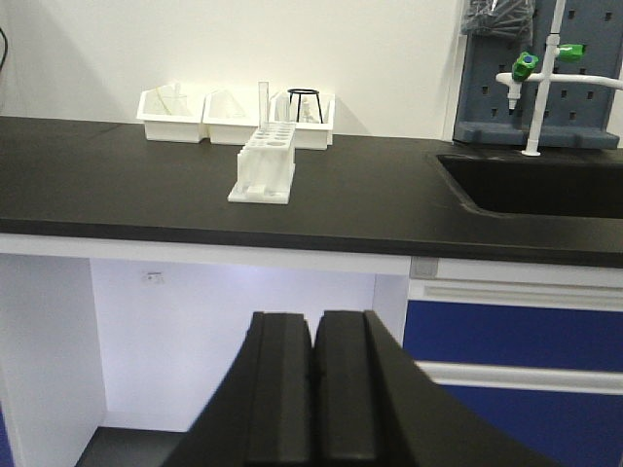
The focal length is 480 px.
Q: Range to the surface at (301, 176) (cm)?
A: 94.9
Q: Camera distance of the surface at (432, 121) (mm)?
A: 1348
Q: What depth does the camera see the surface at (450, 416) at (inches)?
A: 3.0
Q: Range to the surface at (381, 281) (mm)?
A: 986
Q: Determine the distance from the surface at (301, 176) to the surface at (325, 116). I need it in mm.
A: 387
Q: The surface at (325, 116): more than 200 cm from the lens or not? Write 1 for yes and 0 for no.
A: 0
